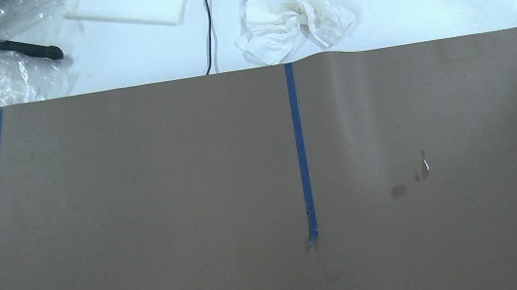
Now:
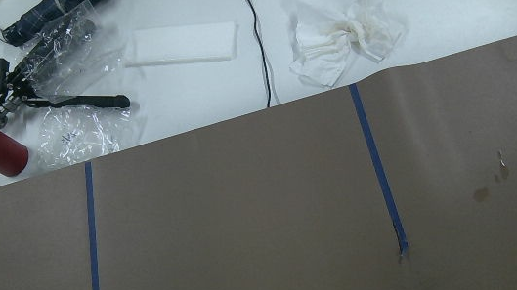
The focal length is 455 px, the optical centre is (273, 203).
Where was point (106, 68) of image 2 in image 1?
[40, 15]
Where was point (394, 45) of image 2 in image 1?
[343, 34]
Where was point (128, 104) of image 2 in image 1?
[60, 57]
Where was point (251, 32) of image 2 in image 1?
[202, 0]
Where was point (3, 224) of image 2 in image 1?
out of view
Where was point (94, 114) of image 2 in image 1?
[21, 62]
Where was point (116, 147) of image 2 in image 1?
[41, 101]
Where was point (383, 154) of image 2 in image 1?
[308, 139]
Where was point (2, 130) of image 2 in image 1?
out of view
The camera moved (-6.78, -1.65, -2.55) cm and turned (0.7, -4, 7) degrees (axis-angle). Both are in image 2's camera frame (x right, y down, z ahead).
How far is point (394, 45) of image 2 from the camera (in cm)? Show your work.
Match in image 1: (343, 34)
Lens distortion: small
With the camera's turn undone = (343, 34) rotated by (-0.7, 4, -7) degrees = (354, 29)
Parallax in x = 354 - 394 = -40 px
Pixels from centre = 354 - 273 = 81 px
Depth = (focal length * move right - pixels from centre * move ahead) / parallax = (455 * (-6.78) - 81 * (-2.55)) / (-40) = (-3084.9 - (-206.55)) / (-40) = -2878.35 / (-40) = 72.0 cm
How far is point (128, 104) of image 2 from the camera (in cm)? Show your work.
Match in image 1: (60, 57)
Lens distortion: small
With the camera's turn undone = (60, 57) rotated by (-0.7, 4, -7) degrees = (83, 92)
Parallax in x = 83 - 128 = -45 px
Pixels from centre = 83 - 273 = -190 px
Depth = (focal length * move right - pixels from centre * move ahead) / parallax = (455 * (-6.78) - (-190) * (-2.55)) / (-45) = (-3084.9 - 484.5) / (-45) = -3569.4 / (-45) = 79.3 cm
